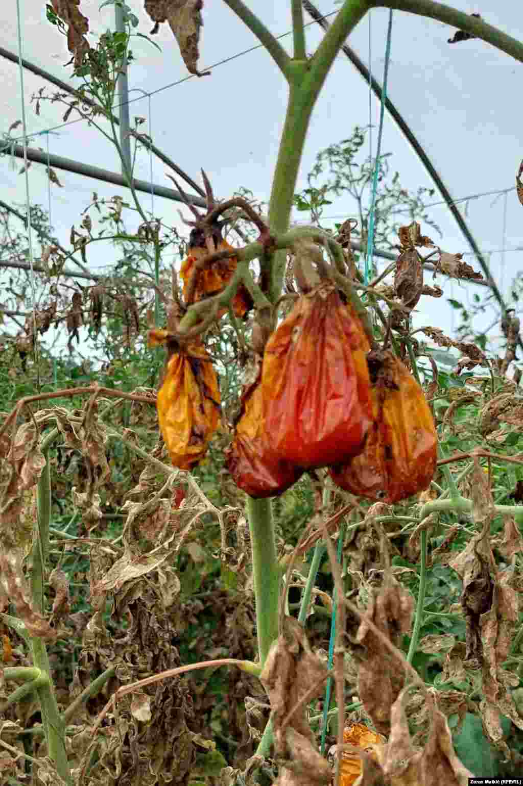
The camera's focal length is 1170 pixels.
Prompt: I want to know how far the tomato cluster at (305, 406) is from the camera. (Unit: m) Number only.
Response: 0.529

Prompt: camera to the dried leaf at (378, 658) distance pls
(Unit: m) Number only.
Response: 0.542

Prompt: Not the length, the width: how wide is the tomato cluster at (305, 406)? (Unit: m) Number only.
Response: 0.130

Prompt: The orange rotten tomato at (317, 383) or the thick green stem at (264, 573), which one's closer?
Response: orange rotten tomato

